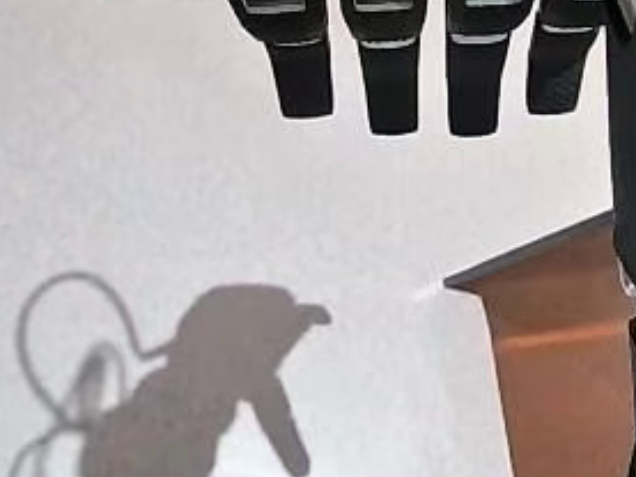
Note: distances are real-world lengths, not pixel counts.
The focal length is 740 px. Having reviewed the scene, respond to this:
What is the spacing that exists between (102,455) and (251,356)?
129 millimetres

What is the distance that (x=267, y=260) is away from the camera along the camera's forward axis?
673mm

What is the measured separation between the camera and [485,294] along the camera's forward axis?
0.695m

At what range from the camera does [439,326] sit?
0.677 m

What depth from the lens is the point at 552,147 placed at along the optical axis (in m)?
0.758

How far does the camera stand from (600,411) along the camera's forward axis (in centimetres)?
67.3

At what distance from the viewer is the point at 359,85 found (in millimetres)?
746

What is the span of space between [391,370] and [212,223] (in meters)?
0.204

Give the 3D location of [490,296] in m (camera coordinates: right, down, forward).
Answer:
(0.164, 0.056, 0.695)

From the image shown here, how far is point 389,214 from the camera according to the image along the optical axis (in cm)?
70.7

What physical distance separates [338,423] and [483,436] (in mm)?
128

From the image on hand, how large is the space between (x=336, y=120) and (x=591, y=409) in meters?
0.367

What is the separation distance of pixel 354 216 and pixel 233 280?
12.6cm

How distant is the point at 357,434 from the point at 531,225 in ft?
0.876

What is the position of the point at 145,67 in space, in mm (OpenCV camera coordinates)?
(-159, -162, 717)

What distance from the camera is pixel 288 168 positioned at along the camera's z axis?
70.6 centimetres

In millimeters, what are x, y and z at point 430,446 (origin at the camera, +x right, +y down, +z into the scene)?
(97, 176, 639)

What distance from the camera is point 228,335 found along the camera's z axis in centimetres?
64.7
